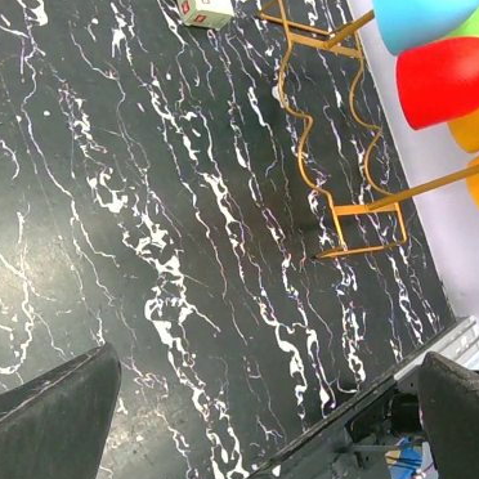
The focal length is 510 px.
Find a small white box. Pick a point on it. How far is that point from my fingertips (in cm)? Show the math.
Where the fingertips would meet: pixel (265, 355), depth ≈ 14.9 cm
Small white box: pixel (205, 3), depth ≈ 57.3 cm
Ahead = object depth − fingertip depth = 57.3 − 14.9 = 42.4 cm
Right of the fingertips ≈ -7.4 cm
Down from the fingertips ≈ -34.8 cm
Total distance = √(ahead² + right² + down²) = √(42.4² + (-7.4)² + (-34.8)²) = 55.3 cm
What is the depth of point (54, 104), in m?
0.471
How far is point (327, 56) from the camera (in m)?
0.762
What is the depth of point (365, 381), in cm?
69.3
